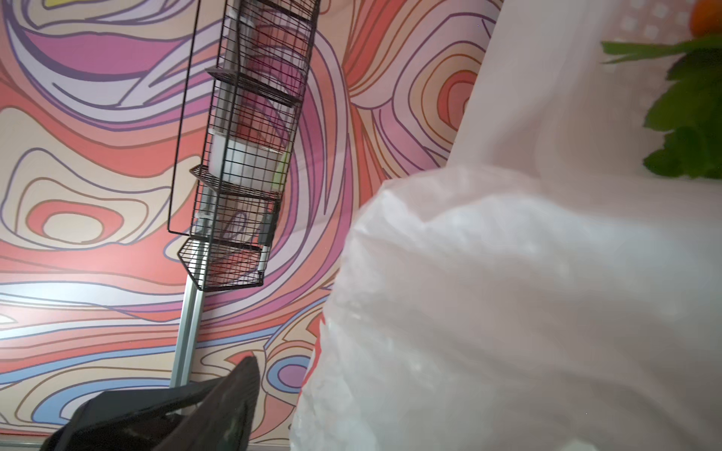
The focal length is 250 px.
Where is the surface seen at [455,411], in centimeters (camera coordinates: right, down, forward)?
(3.6, 5.7, 8.2)

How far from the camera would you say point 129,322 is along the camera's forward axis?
1.574 ft

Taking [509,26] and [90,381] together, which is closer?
[509,26]

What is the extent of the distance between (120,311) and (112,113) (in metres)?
0.328

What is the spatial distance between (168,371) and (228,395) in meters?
0.606

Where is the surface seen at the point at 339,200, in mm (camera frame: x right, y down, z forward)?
(-15, -45, 497)

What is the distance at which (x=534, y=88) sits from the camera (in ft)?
0.984

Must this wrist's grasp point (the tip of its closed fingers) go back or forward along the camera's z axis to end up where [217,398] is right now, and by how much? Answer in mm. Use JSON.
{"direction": "back", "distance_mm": 25}

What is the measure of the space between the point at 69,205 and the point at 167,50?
0.935 ft

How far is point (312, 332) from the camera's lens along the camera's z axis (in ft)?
1.840

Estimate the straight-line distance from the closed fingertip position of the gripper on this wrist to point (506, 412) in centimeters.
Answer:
11.9

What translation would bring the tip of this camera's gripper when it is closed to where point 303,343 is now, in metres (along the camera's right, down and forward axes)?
(-0.095, 0.199, 0.470)

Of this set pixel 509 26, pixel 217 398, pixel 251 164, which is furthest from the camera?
pixel 509 26

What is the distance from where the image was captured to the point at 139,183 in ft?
1.392

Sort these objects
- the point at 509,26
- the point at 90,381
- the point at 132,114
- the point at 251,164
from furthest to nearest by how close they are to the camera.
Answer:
the point at 90,381, the point at 132,114, the point at 509,26, the point at 251,164

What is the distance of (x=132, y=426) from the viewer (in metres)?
0.142

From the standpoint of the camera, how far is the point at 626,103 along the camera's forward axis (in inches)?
5.47

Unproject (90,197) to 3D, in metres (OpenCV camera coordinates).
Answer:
(-0.422, -0.043, 0.416)

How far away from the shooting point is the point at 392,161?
495mm

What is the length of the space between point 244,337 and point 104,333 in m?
0.251

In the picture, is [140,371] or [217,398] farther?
[140,371]

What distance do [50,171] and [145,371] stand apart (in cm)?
38.0

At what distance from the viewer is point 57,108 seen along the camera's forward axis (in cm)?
37.9

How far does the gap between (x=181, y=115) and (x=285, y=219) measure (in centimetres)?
22.5

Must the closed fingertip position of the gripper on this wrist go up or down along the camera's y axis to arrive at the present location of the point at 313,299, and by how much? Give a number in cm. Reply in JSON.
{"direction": "down", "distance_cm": 10.1}

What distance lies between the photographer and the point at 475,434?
6.9 centimetres
